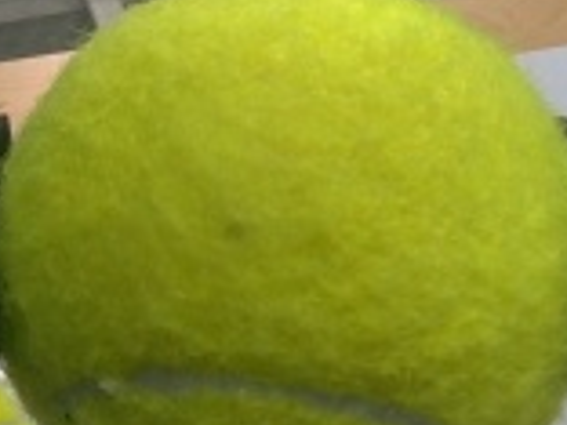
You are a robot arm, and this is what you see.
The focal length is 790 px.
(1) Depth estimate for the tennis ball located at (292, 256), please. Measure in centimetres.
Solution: about 6 centimeters
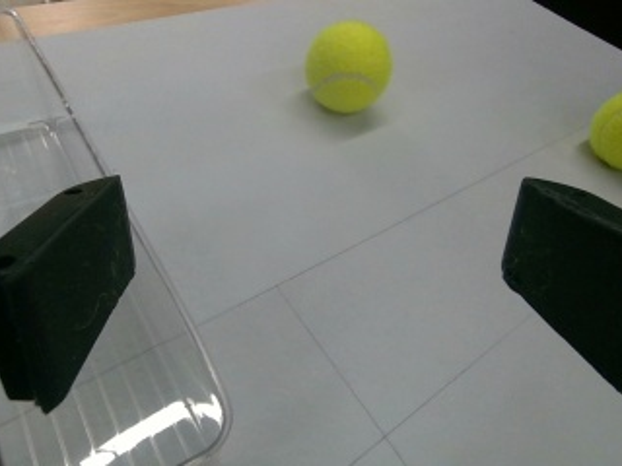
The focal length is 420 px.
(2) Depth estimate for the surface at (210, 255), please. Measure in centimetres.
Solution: about 23 centimeters
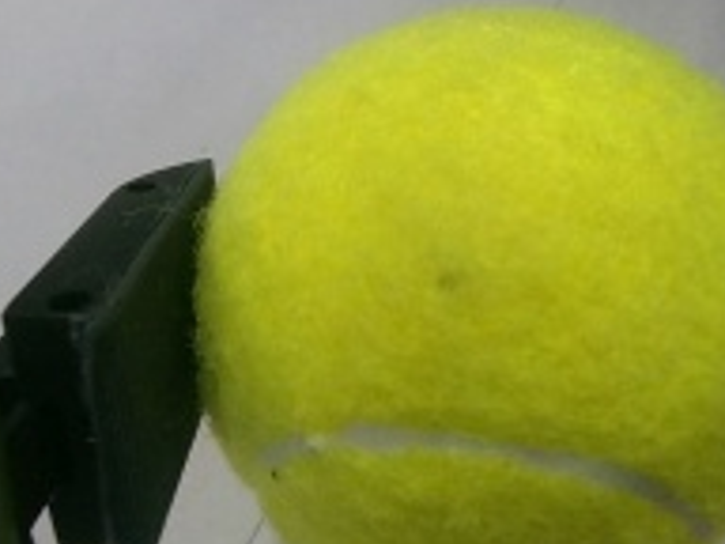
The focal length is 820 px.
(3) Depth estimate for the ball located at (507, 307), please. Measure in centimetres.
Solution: about 6 centimeters
